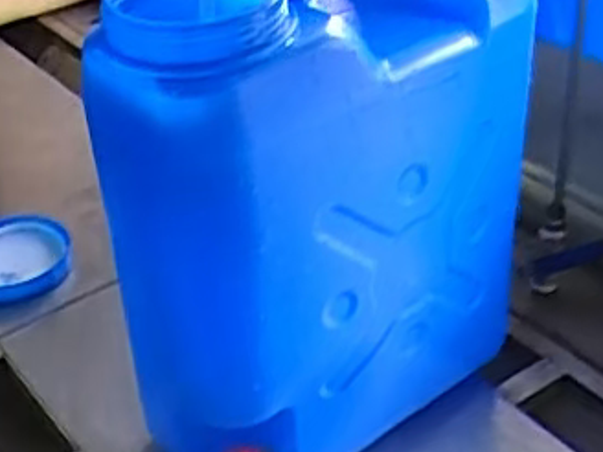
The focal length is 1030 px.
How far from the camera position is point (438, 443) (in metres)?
0.887

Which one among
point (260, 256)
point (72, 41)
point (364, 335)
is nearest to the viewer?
point (260, 256)

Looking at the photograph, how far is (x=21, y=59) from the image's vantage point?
1.427 metres

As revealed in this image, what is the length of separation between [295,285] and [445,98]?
164 mm

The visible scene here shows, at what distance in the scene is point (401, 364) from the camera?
0.807 metres

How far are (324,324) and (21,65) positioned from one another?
855 millimetres

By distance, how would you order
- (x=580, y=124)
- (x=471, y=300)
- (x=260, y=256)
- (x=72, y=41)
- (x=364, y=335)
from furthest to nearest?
(x=72, y=41) > (x=580, y=124) > (x=471, y=300) > (x=364, y=335) > (x=260, y=256)

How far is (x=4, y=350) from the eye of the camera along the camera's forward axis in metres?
0.980

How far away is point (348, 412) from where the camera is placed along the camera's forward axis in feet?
2.629

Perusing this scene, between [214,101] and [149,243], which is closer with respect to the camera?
[214,101]

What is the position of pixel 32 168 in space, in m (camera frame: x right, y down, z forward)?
(-0.358, -0.077, 1.348)

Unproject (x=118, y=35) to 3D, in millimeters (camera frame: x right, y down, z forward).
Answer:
(-113, -118, 634)

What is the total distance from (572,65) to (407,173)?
343 millimetres

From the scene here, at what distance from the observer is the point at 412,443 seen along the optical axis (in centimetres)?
88.8

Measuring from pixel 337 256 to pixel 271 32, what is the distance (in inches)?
6.22

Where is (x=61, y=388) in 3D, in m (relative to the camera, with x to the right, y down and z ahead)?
(-0.220, 0.150, 0.930)

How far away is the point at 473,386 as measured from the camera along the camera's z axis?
0.926 m

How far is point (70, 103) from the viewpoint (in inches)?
52.63

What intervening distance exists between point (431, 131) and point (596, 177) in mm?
364

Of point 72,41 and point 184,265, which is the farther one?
point 72,41

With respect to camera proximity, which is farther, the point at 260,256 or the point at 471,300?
the point at 471,300

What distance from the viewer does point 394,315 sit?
0.763m

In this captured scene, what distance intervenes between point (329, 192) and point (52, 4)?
3.474 feet
